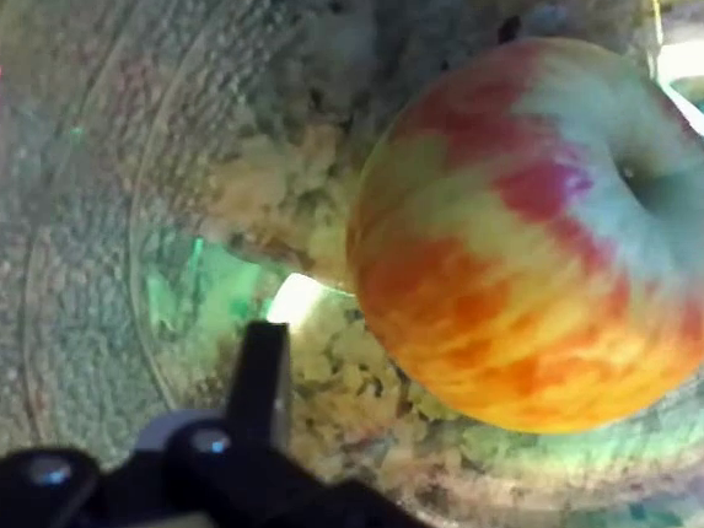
Compared to the bowl near (182, 12), is the fruit near (547, 230) more to the left or to the right in this photo?
a. right
b. left
a.
With respect to the picture, does the bowl near (182, 12) head down or up to reach the fruit near (547, 230)?
a. down
b. up
a.
Does the fruit near (547, 230) measure wider than 12 centimeters?
a. Yes
b. No
b.
